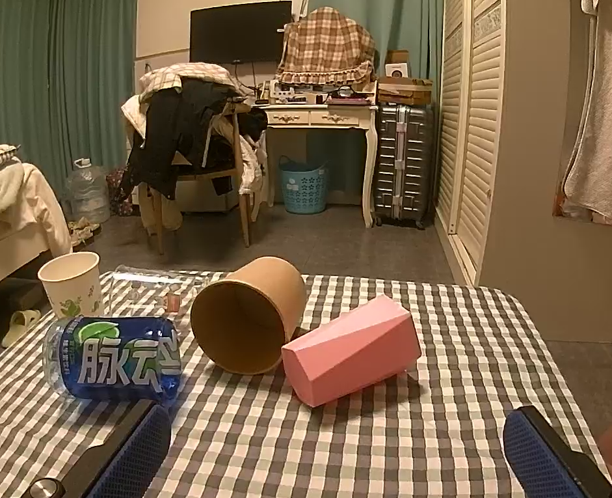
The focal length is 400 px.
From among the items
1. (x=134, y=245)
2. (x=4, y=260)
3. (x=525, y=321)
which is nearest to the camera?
(x=525, y=321)

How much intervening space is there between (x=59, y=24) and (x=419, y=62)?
3047mm

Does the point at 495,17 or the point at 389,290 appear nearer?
the point at 389,290

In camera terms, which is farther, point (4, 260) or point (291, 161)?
point (291, 161)

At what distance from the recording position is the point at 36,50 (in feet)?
8.46

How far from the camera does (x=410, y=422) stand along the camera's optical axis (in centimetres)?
26.5

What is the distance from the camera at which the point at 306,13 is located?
232.7cm

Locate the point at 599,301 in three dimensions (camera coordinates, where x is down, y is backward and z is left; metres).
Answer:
(0.152, -1.077, -0.984)

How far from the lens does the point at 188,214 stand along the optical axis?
249.7 cm

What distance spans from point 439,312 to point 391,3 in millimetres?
2444

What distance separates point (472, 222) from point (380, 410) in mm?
1446

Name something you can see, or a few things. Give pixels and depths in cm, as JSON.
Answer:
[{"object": "pink faceted cup", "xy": [352, 350], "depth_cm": 27.8}, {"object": "cut blue bottle", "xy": [114, 360], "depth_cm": 26.6}, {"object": "brown paper cup", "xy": [248, 314], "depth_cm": 37.6}]

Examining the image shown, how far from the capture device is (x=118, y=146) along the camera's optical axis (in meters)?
2.99

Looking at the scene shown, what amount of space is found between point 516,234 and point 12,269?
1726 millimetres

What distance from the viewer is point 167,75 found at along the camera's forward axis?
4.854 ft

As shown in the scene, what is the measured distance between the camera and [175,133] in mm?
1502

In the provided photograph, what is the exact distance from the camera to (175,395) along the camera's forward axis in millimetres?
297

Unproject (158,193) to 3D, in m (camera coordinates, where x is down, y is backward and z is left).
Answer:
(-0.282, -1.862, 0.722)
